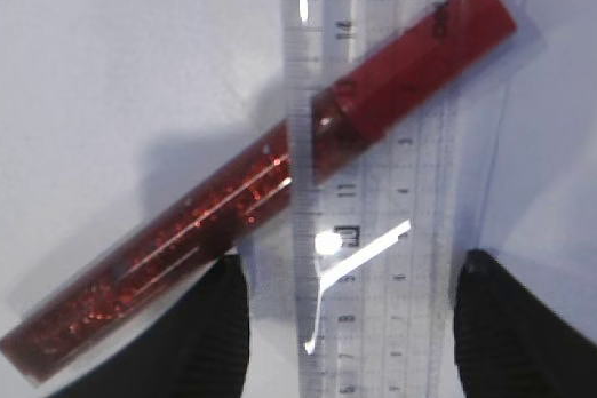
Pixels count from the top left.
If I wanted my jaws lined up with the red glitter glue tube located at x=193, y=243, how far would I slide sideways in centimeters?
Left 3.1 centimeters
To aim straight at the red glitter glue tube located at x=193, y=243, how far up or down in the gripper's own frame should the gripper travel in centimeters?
Up 0.9 centimeters
